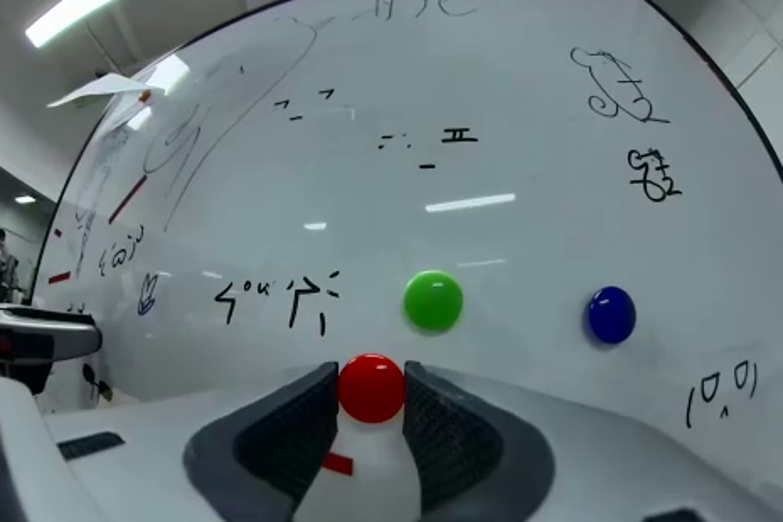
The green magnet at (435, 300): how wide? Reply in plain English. 29 mm
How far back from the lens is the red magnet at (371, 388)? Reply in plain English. About 104 mm from the camera.
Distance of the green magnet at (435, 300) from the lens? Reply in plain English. Maybe 121 mm.
